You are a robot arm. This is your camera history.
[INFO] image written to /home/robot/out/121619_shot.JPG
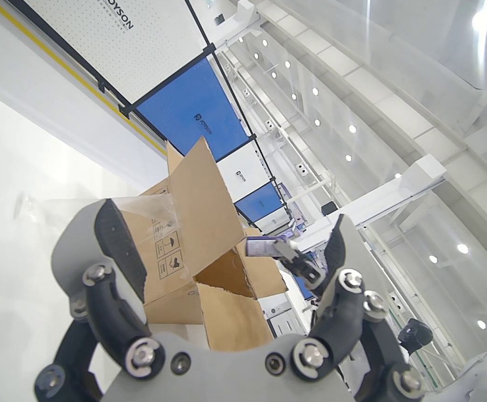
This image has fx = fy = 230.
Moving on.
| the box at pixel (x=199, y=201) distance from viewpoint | 0.38 m |
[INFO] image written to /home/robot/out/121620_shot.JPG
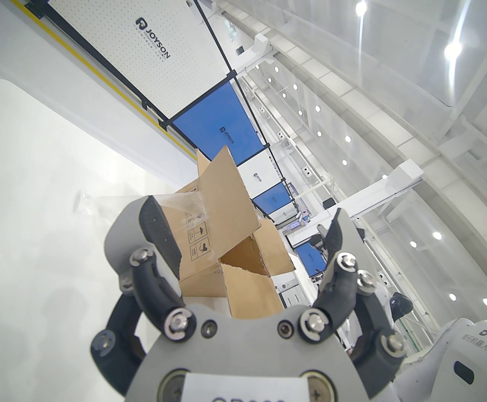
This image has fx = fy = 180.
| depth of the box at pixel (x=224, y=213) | 0.37 m |
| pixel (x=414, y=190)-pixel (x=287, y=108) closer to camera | pixel (x=414, y=190) |
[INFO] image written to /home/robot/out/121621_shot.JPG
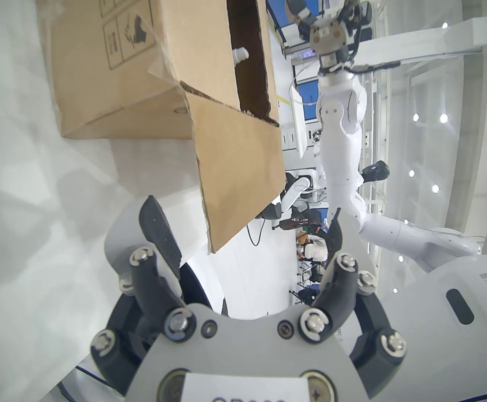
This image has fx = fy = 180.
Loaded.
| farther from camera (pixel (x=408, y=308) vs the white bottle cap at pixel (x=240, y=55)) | pixel (x=408, y=308) |
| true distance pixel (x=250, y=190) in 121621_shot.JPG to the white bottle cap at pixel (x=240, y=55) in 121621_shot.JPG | 0.21 m |
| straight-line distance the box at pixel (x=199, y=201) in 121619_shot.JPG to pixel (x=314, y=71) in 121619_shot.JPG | 11.40 m |
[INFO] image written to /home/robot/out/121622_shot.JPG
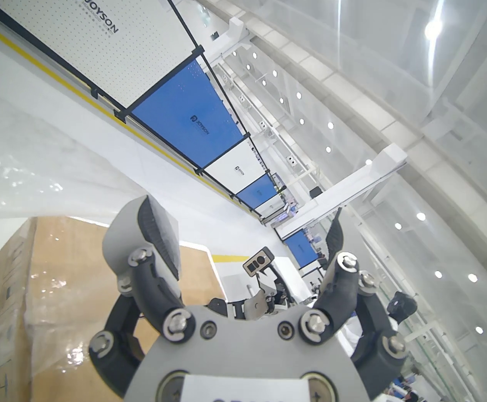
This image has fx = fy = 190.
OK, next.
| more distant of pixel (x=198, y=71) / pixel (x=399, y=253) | pixel (x=399, y=253) |
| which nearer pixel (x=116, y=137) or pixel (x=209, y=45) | pixel (x=116, y=137) |
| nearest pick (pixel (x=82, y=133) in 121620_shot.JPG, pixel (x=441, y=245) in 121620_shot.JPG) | pixel (x=82, y=133) in 121620_shot.JPG |
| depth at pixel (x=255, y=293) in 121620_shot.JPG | 0.40 m |
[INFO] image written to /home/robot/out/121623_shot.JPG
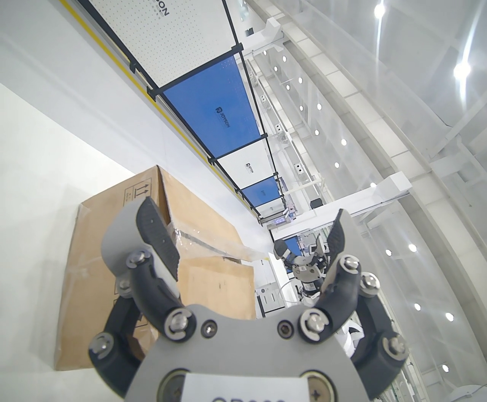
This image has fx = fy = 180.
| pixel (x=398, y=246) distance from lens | 7.81 m |
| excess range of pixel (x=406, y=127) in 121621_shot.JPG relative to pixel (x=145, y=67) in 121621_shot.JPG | 7.14 m |
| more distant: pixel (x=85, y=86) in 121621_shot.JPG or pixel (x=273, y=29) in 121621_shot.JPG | pixel (x=273, y=29) in 121621_shot.JPG |
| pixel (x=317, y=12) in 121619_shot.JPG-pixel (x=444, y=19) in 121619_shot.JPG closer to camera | pixel (x=444, y=19) in 121619_shot.JPG |
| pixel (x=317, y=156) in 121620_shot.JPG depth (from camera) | 9.82 m |
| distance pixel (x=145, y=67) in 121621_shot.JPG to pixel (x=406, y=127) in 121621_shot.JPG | 10.29 m |
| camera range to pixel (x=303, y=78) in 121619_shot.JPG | 10.10 m |
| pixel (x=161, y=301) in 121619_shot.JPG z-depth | 0.35 m |
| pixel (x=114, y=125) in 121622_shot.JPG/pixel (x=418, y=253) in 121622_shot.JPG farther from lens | pixel (x=418, y=253) in 121622_shot.JPG |
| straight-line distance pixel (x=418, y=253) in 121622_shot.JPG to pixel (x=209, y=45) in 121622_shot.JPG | 14.02 m |
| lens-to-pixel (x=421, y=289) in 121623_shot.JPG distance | 7.10 m |
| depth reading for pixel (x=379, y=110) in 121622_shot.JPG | 6.98 m |
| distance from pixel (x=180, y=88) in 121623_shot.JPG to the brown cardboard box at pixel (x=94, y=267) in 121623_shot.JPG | 2.50 m |
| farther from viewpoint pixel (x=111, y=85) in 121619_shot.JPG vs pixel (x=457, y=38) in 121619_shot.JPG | pixel (x=457, y=38) in 121619_shot.JPG |
